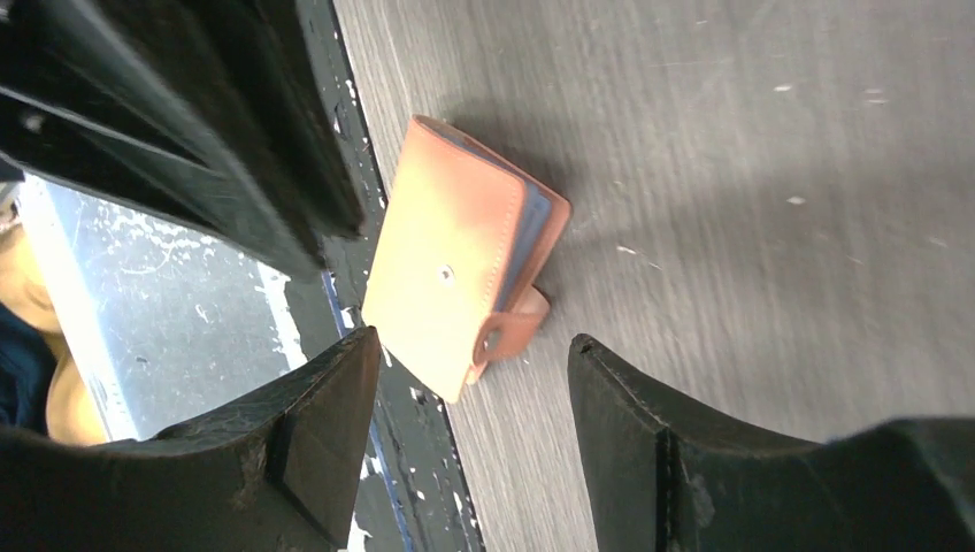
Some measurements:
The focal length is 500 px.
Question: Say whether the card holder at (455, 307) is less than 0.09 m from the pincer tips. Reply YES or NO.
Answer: YES

